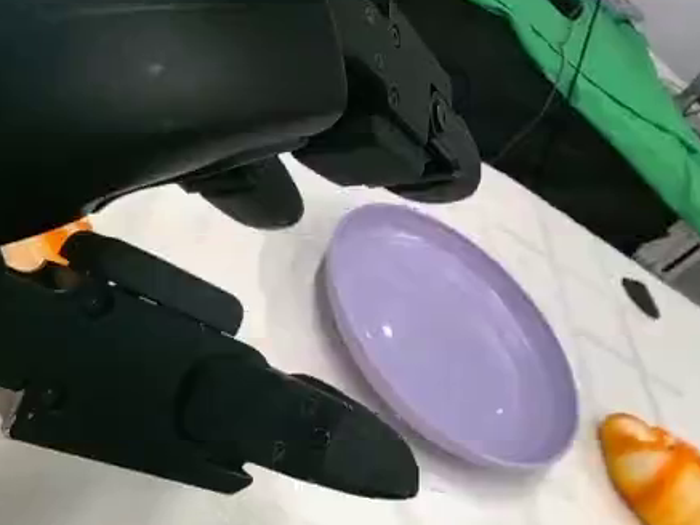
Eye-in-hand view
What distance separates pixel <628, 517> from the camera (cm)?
39.9 centimetres

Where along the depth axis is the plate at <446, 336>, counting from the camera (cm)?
41.5 centimetres

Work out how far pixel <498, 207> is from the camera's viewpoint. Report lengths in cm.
62.6 centimetres

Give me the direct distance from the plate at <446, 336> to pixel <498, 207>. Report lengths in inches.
9.8 inches

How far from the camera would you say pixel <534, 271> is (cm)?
57.4 centimetres

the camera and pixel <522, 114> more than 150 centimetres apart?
No

